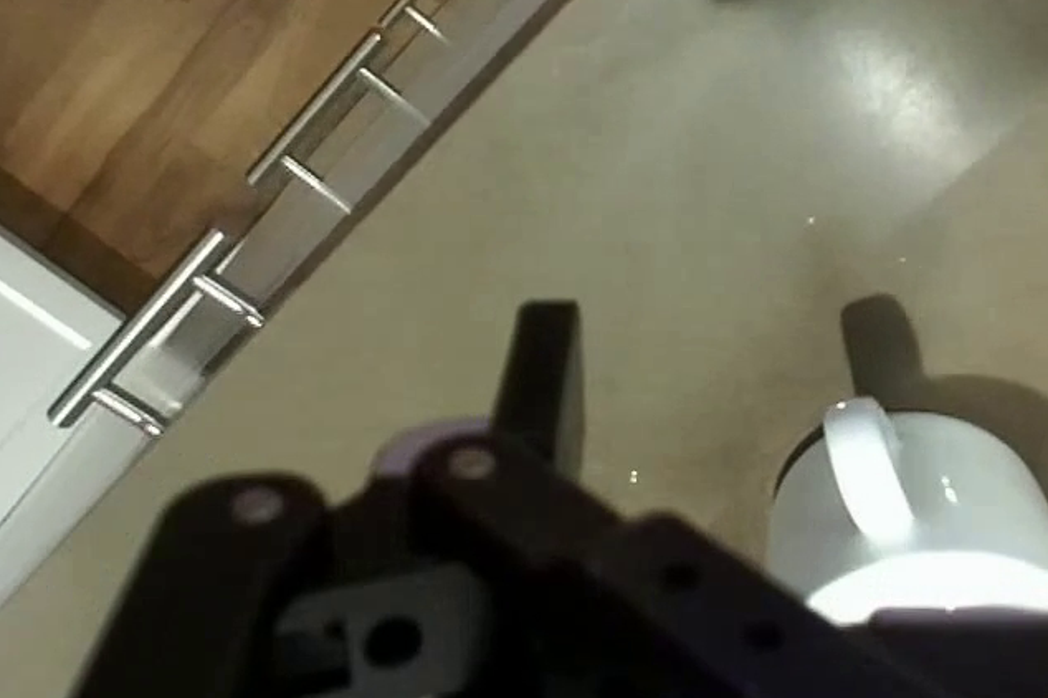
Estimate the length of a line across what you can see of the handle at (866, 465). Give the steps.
Actual size: about 3.4 cm
Edges: (850, 398), (886, 543)
Size in pixels = sqrt((886 - 850)^2 + (543 - 398)^2) = 149 px
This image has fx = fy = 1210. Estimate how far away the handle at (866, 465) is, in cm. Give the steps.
Distance = focal length * actual size / size in pixels = 1210 * 3.4 / 149 = 27.6 cm
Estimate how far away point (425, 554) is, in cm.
11.2
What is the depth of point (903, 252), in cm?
31.8
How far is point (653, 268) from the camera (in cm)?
32.3
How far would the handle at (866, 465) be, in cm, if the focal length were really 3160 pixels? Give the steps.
Distance = focal length * actual size / size in pixels = 3160 * 3.4 / 149 = 72.1 cm
